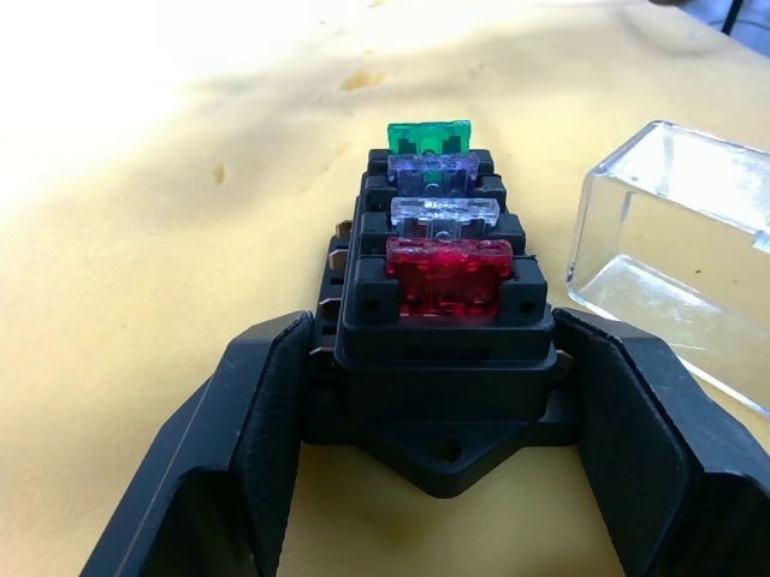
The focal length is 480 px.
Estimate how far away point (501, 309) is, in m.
0.08
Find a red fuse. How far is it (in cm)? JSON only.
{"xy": [448, 277], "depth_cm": 7.6}
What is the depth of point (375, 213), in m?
0.10
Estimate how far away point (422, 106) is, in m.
0.19
